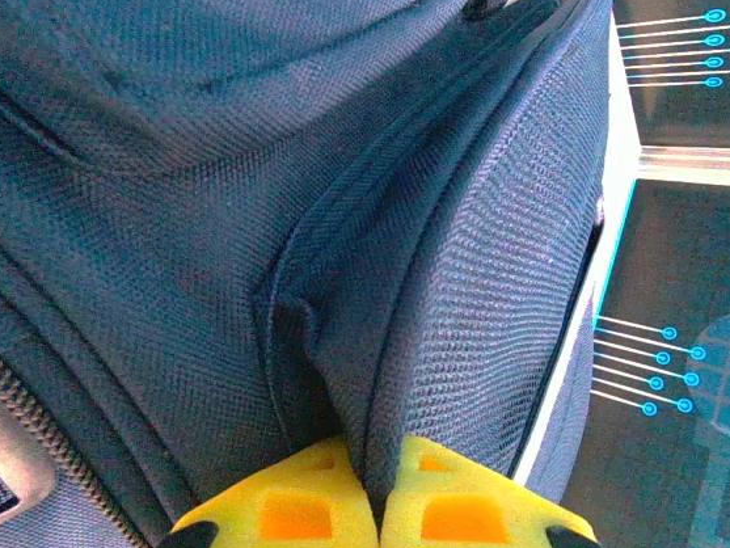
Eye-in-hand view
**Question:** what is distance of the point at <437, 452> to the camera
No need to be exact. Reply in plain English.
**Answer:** Depth: 0.08 metres.

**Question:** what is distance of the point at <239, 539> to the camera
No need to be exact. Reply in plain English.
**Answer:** Depth: 0.06 metres.

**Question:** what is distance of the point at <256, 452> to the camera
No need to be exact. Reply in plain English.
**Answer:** Depth: 0.09 metres.

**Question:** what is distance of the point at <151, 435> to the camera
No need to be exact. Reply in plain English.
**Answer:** Depth: 0.08 metres.

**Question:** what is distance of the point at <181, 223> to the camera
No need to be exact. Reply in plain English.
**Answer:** Depth: 0.08 metres.

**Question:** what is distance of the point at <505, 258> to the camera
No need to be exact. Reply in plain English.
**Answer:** Depth: 0.10 metres.

